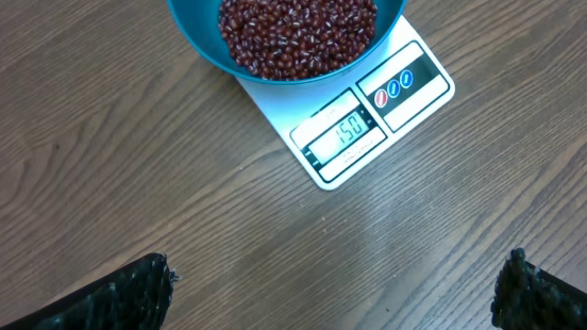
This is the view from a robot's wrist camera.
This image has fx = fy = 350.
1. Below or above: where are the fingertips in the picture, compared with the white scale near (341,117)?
In the picture, the fingertips are below the white scale near (341,117).
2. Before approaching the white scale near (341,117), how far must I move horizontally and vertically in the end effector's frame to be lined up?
You'd move 0.2 cm to the right and 3.3 cm down.
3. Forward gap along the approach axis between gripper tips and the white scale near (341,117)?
Close to 21.3 cm.
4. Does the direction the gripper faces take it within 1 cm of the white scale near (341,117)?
no
